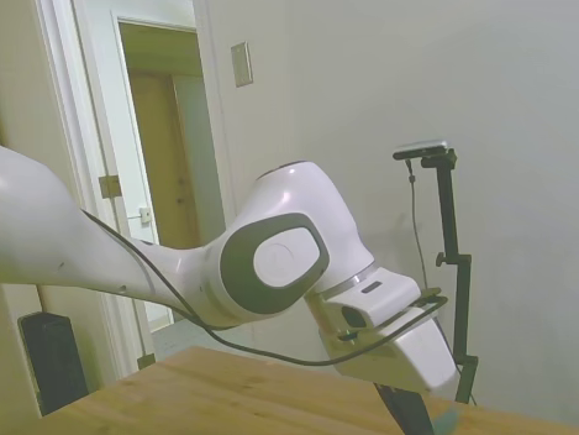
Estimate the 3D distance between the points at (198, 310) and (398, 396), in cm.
23.4
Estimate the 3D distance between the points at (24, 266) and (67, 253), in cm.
4.3
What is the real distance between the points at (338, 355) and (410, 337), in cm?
16.2
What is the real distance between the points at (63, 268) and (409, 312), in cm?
31.3
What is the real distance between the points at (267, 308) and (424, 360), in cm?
14.9
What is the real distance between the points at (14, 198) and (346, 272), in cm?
29.9
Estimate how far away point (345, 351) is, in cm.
57.2
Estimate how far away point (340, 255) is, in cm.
48.8
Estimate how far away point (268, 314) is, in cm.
45.0
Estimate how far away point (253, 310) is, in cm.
44.3
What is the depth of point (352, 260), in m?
0.49
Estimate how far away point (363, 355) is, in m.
0.53
